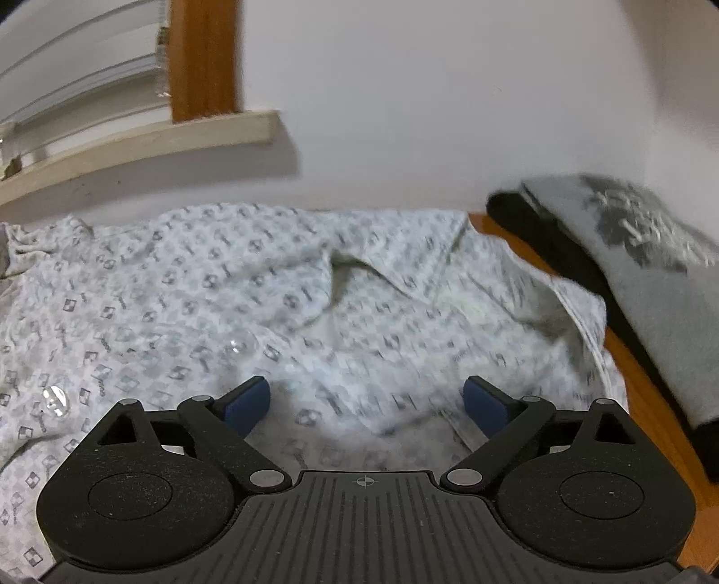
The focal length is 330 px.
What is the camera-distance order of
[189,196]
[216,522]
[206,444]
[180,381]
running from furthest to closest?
[189,196], [180,381], [206,444], [216,522]

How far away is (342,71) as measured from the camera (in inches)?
10.21

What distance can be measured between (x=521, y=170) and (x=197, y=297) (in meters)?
0.355

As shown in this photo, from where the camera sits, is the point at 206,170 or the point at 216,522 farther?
the point at 206,170

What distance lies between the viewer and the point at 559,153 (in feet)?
1.098

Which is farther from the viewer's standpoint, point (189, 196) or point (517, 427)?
point (189, 196)

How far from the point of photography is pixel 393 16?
23.1 cm

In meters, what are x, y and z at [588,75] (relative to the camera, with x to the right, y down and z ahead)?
(0.270, -0.274, 0.275)

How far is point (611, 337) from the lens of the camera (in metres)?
0.201

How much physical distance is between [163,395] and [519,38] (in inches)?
16.66

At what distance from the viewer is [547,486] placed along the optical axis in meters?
0.048

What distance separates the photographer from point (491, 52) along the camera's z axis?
259mm

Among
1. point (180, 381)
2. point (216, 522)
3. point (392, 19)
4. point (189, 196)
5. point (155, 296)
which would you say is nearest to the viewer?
point (216, 522)

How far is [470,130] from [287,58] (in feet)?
0.644

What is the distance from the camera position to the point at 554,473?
2.02 inches

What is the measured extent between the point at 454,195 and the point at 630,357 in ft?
0.805

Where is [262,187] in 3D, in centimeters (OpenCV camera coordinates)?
(-10.4, -11.0, 30.8)

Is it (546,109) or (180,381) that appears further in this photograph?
(546,109)

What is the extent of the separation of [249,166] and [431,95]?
0.192 meters

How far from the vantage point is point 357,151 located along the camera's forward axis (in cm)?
30.8

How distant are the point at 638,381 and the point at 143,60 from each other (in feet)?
1.787

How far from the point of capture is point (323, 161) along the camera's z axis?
0.309 meters

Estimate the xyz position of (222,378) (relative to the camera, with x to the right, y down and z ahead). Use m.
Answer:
(-0.062, 0.034, 0.130)
